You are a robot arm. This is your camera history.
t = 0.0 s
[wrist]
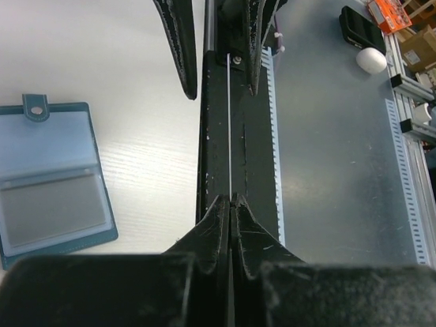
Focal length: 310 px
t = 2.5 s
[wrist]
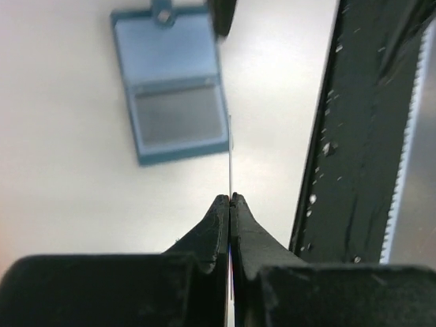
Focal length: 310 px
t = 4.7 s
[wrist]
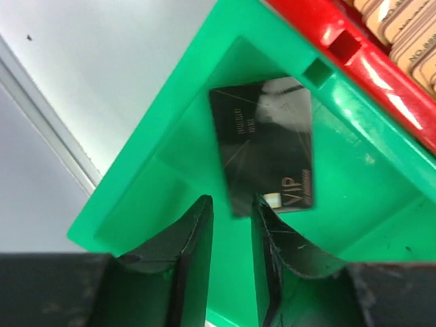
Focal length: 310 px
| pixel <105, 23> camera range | 17.1 centimeters |
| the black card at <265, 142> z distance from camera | 18.2 centimeters |
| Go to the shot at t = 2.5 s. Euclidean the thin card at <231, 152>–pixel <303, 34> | 16.2 centimeters |
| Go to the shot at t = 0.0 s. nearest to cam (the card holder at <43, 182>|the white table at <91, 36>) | the card holder |
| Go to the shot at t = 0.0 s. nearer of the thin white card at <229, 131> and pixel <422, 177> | the thin white card at <229, 131> |
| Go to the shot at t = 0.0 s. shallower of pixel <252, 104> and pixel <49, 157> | pixel <49, 157> |
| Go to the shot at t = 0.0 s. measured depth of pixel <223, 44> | 49.1 centimeters |
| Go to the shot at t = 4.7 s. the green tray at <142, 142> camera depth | 11.0 centimeters |
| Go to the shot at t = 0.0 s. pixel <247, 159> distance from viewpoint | 45.6 centimeters |
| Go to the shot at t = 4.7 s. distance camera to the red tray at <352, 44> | 8.3 centimeters |
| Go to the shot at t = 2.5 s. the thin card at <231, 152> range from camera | 35.1 centimeters |
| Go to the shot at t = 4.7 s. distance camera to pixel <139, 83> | 18.5 centimeters |
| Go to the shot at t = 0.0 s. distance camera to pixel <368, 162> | 61.3 centimeters |
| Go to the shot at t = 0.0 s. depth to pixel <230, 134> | 45.5 centimeters |
